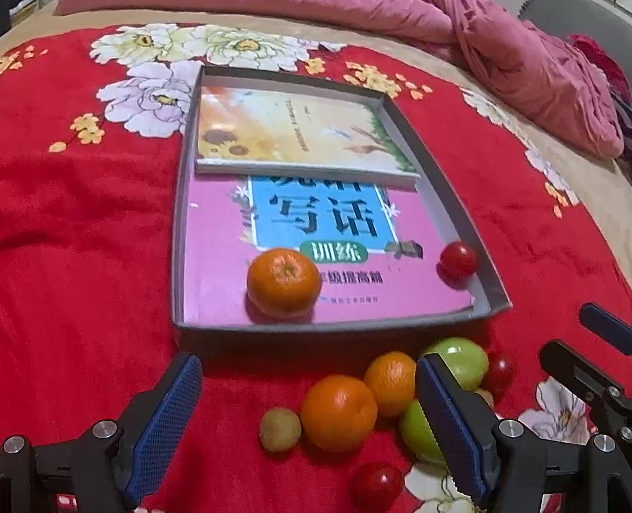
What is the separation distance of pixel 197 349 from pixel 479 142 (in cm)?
43.3

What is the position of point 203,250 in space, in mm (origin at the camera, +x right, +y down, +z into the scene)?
(-74, -4, 220)

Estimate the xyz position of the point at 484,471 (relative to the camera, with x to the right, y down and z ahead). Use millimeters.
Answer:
(40, 50, 63)

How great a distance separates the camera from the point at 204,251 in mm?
219

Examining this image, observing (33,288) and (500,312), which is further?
(500,312)

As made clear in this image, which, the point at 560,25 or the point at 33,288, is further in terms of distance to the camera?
the point at 560,25

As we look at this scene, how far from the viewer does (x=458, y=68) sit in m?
0.693

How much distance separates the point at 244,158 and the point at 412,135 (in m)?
0.189

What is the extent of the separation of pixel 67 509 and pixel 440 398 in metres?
0.187

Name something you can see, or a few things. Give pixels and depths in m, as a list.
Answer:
- grey tray [341, 325]: 0.178 m
- small brown fruit [280, 430]: 0.159 m
- red tomato [457, 260]: 0.254 m

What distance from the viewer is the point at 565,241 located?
0.354m

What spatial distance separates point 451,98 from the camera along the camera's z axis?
1.587ft

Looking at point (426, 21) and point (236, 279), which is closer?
point (236, 279)

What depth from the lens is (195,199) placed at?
0.244 metres

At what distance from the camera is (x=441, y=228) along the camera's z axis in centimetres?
30.0

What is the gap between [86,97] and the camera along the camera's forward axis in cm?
27.6

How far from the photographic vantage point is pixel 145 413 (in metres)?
0.079

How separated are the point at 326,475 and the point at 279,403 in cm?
4.9
